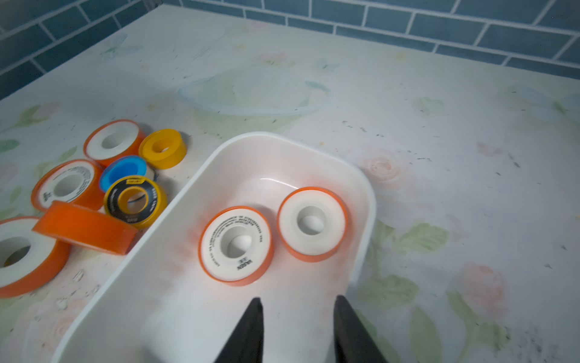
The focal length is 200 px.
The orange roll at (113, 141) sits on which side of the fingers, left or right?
Left
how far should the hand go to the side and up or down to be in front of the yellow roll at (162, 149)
19.7 cm to the left, 0.1 cm up
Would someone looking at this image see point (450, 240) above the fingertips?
Yes
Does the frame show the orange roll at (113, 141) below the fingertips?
No
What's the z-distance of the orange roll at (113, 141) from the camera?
30.3 cm
